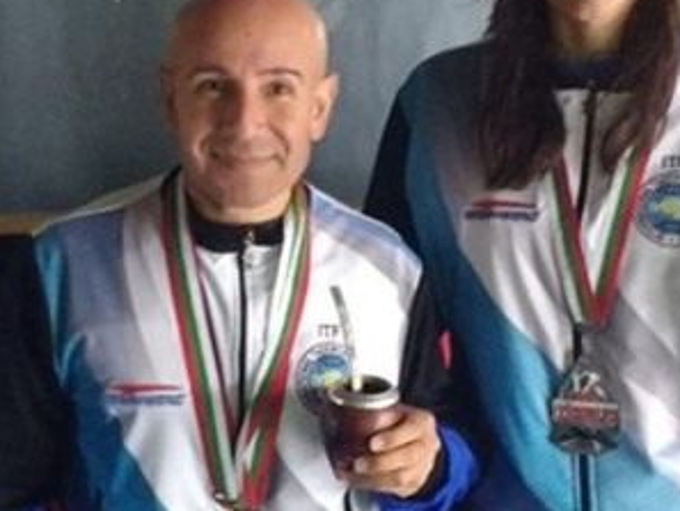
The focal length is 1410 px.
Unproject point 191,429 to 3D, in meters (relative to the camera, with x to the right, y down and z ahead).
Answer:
(-0.19, 0.22, 1.77)

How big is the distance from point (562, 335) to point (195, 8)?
0.68m

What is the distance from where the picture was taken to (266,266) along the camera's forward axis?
1.80m

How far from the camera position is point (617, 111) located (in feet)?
6.50

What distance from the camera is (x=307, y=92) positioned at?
5.73 ft

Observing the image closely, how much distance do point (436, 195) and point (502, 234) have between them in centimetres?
12

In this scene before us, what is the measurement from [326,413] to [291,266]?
0.73 ft

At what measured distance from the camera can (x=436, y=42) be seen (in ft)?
9.20

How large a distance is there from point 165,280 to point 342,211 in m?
0.26

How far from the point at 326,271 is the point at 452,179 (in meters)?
0.31

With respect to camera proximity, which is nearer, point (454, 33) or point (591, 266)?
point (591, 266)

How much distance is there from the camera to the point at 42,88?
2.67 meters

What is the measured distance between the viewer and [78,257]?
1.82m

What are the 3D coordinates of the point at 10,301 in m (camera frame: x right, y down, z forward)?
(-0.43, 0.06, 1.83)

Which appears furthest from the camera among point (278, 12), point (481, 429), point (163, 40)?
point (163, 40)

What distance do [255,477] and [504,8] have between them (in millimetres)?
761

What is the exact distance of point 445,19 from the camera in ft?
9.17

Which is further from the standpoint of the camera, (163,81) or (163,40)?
(163,40)

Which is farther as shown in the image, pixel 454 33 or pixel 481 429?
pixel 454 33

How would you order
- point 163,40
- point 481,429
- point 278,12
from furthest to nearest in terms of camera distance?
point 163,40 > point 481,429 > point 278,12

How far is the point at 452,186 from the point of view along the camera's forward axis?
205 centimetres

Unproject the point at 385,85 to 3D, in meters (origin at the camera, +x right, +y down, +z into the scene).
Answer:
(0.09, -0.33, 2.78)

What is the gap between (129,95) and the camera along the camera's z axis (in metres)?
2.69
